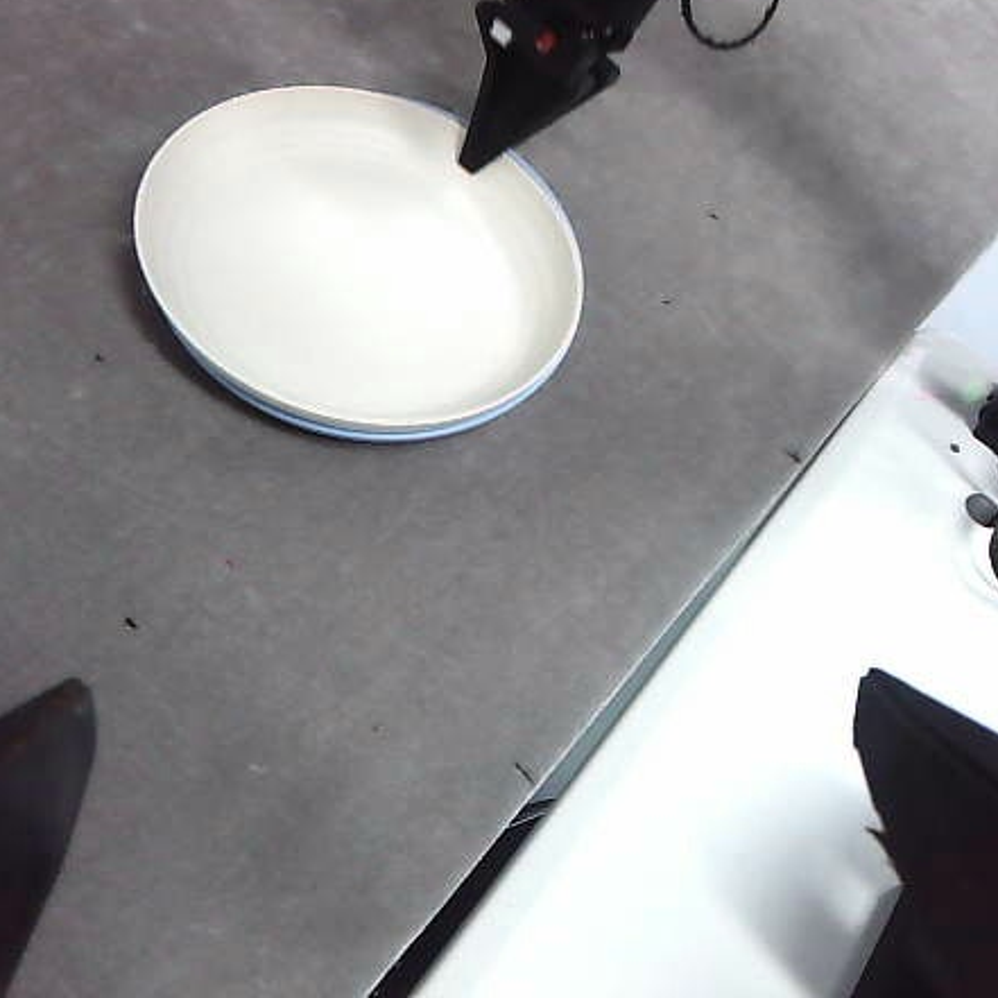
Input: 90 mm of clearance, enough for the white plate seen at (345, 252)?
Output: No.
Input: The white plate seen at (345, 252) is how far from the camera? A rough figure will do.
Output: 50 cm.
